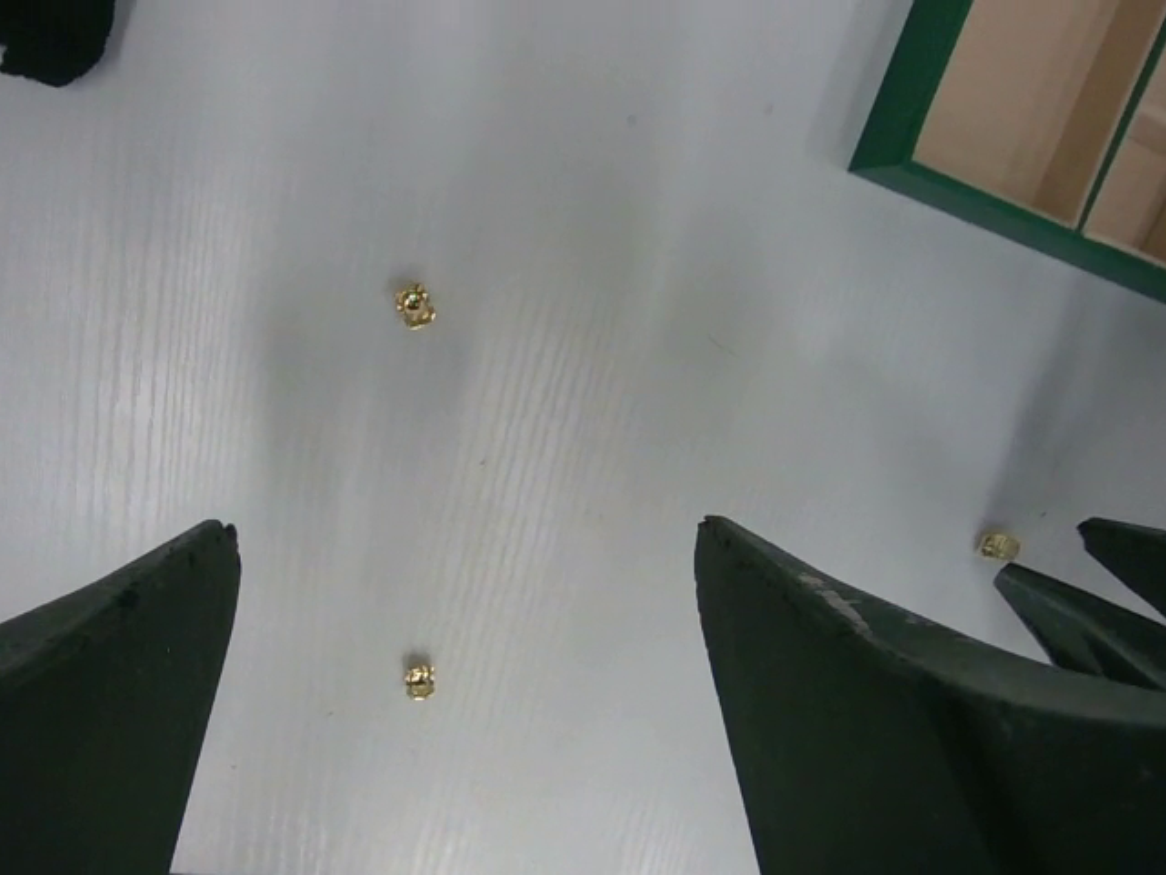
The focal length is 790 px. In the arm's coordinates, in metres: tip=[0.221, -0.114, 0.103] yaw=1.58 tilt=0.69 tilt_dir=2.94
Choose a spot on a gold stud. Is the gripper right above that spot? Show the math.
Gold stud: at (416, 305)
Going straight down, the gripper lands at: (412, 436)
Offset right in the picture ≈ 0.001 m
Offset up in the picture ≈ 0.040 m
Picture right, in the arm's axes = (cos(yaw), sin(yaw)) = (cos(1.58), sin(1.58)) = (-0.009, 1.000)
Picture up, in the arm's axes = (-sin(yaw), cos(yaw)) = (-1.000, -0.009)
Move = offset right × picture right + offset up × picture up = 0.001 × (-0.009, 1.000) + 0.040 × (-1.000, -0.009) = (-0.040, 0.001) m
Target = tip + move = (0.221, -0.114) + (-0.040, 0.001) = (0.181, -0.113) m
Distance to move = √((-0.040)² + 0.001²) = 0.040 m
Lined up (within 0.02 m)? 0.040 ≥ 0.02, so no
